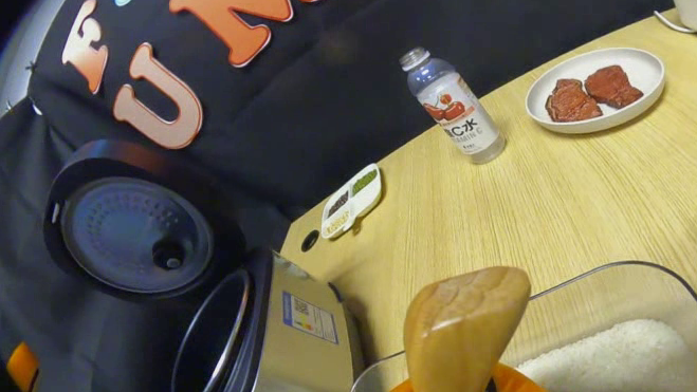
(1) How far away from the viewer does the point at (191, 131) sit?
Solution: approximately 80.8 cm
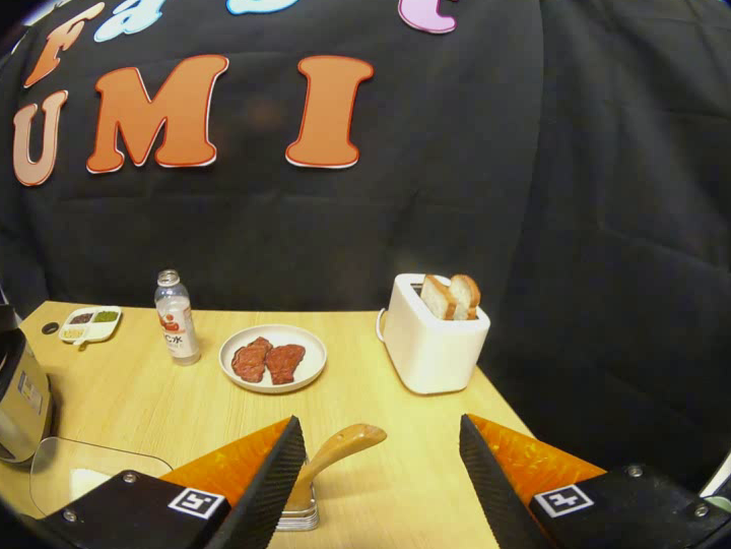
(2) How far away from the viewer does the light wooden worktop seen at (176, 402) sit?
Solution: approximately 43.4 cm
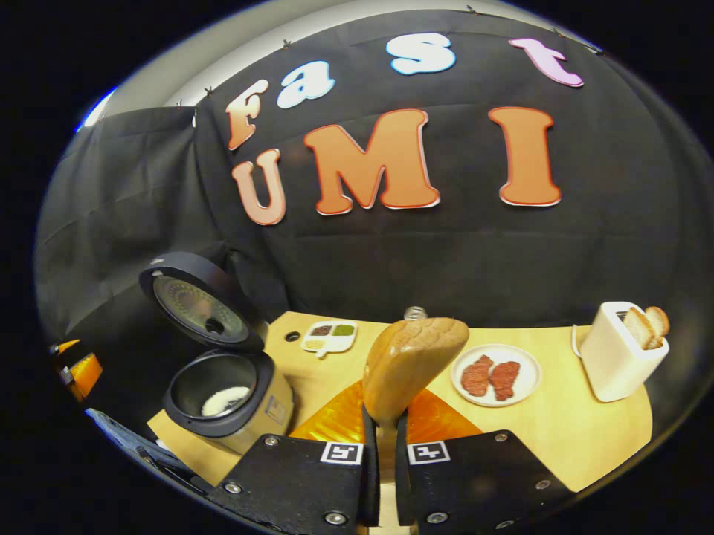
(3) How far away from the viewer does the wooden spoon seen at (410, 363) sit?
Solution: approximately 7.4 cm
